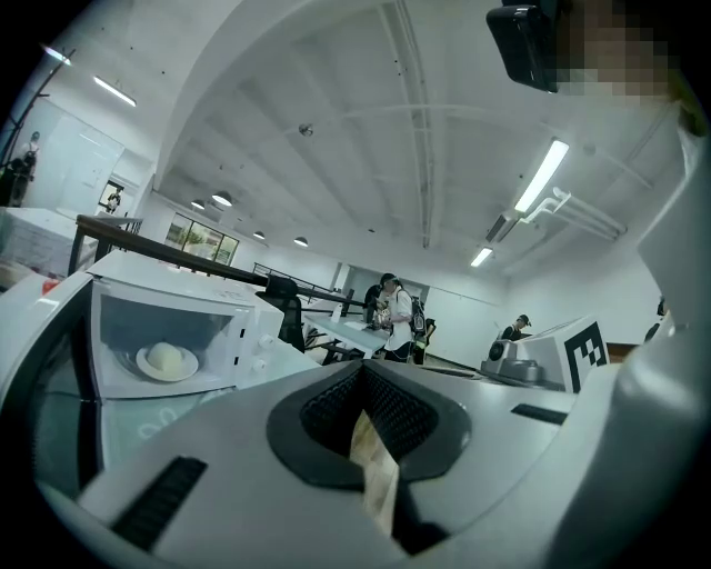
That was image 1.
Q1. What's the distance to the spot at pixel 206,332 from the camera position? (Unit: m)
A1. 0.39

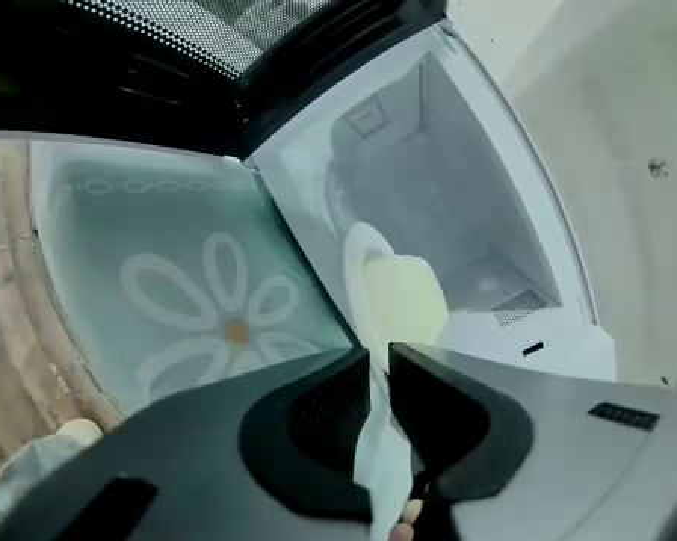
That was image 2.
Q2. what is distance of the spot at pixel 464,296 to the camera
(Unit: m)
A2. 0.31

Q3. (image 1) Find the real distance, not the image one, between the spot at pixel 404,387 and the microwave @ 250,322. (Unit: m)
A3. 0.43

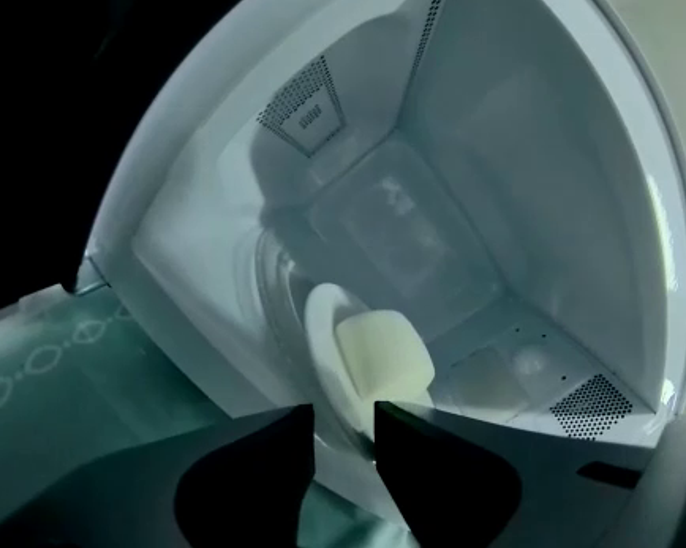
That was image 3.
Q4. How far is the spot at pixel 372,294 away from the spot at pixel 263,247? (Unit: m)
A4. 0.21

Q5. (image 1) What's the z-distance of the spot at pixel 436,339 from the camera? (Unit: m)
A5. 4.80

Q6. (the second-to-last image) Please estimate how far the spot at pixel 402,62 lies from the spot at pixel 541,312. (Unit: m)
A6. 0.28

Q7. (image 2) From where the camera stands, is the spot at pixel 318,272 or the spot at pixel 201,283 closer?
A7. spot at pixel 201,283

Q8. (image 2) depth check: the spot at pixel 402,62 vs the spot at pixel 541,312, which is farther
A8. spot at pixel 541,312

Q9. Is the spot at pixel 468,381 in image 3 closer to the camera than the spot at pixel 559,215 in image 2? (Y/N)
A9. N

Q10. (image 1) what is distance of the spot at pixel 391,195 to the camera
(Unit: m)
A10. 3.58

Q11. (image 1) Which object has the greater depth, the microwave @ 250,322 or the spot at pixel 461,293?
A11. spot at pixel 461,293

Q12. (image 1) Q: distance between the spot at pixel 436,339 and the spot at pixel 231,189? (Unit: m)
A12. 7.92

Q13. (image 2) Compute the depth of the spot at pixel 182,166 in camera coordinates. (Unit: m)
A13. 0.17

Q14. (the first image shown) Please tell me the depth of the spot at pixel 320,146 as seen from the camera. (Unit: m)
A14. 2.68

